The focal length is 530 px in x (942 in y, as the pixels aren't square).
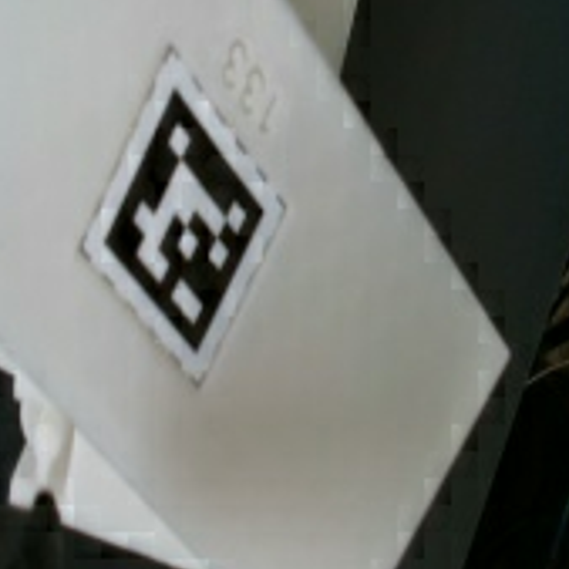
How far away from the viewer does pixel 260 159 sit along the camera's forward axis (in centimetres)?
9.3

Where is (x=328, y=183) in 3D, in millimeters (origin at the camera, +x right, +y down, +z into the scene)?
(8, -10, 96)

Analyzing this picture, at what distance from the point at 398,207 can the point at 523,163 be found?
0.212m

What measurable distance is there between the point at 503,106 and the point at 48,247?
0.241 metres

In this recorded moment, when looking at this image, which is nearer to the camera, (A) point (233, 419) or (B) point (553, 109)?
(A) point (233, 419)

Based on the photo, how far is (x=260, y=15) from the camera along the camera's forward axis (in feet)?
0.291

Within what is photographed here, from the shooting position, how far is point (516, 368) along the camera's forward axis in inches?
11.94

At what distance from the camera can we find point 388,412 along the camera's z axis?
0.106 metres

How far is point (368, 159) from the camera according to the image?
0.096m

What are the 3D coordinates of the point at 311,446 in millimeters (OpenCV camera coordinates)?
(5, 18, 106)

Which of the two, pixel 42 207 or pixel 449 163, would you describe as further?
pixel 449 163

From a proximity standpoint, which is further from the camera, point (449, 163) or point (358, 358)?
point (449, 163)

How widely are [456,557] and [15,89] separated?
11.81 inches

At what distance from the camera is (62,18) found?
85mm

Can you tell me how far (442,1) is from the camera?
0.258m

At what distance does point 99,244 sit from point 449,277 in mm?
65

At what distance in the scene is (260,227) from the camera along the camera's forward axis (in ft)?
0.314

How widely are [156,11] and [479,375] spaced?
7.3 cm

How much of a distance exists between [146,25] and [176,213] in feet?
0.061

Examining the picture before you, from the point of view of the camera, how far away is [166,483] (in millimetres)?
103

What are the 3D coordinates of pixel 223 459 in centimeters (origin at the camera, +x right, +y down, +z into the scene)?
(-1.2, 1.9, 10.4)
